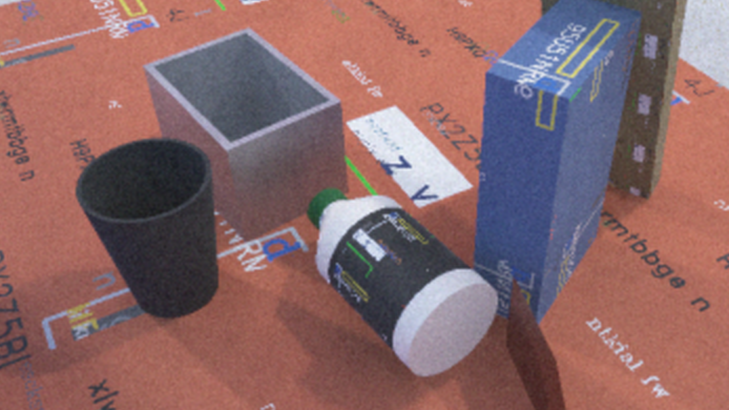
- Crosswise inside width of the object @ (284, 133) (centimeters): 8.0
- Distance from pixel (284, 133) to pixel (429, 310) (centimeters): 17.7
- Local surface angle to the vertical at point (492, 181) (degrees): 0
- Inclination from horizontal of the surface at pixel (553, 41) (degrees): 0
